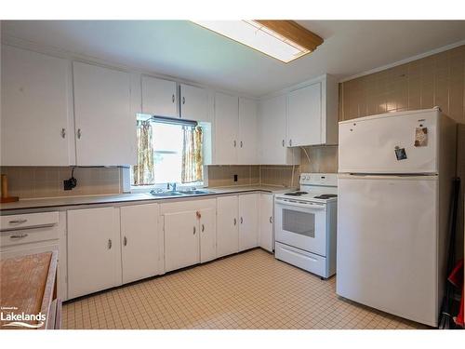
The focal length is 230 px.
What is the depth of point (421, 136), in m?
1.685
